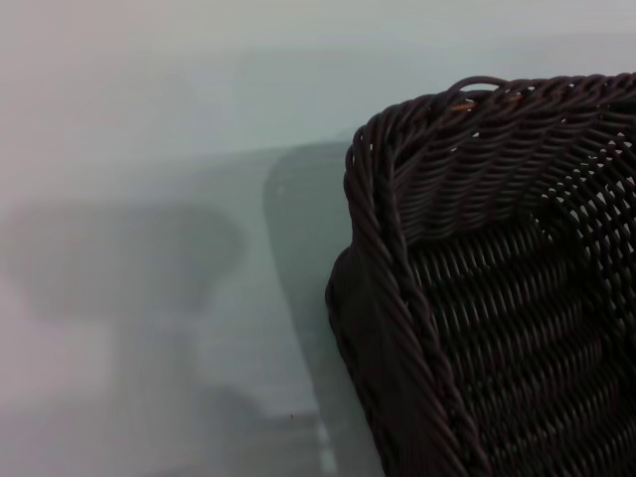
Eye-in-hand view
Tell me how far into the scene the spot at pixel (633, 405) sits, measured from the camera. Measure in m. No need to be exact. Number only.
=> 0.34
